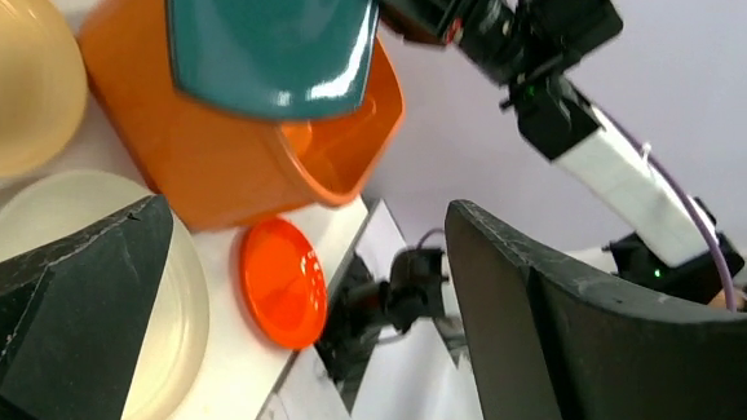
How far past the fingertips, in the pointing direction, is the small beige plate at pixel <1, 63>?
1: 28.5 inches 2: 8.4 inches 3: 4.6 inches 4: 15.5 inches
2

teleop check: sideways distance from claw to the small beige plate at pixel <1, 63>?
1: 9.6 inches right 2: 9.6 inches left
2

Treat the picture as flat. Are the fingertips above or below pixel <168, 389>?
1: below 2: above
2

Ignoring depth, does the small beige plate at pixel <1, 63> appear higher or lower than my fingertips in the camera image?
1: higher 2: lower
1

